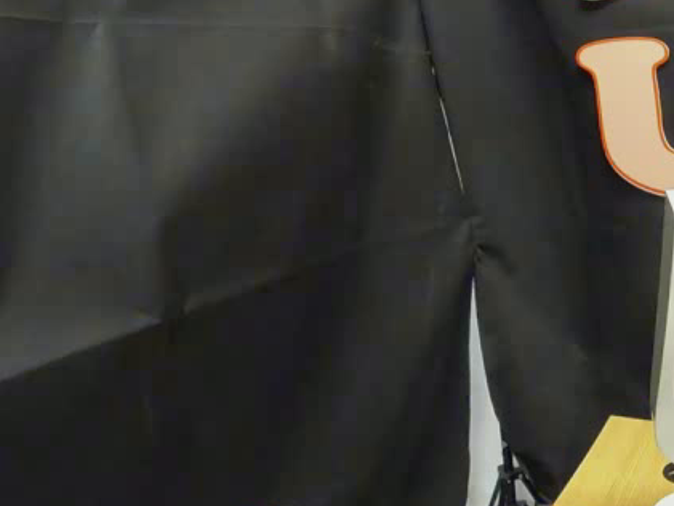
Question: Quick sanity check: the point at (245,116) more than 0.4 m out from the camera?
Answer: yes

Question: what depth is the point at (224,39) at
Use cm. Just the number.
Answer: 62.2

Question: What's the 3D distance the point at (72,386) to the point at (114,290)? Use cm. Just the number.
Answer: 12.1

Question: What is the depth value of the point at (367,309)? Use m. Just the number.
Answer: 0.792

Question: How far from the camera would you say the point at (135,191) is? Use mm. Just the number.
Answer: 523

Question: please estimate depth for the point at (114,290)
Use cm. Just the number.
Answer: 49.9

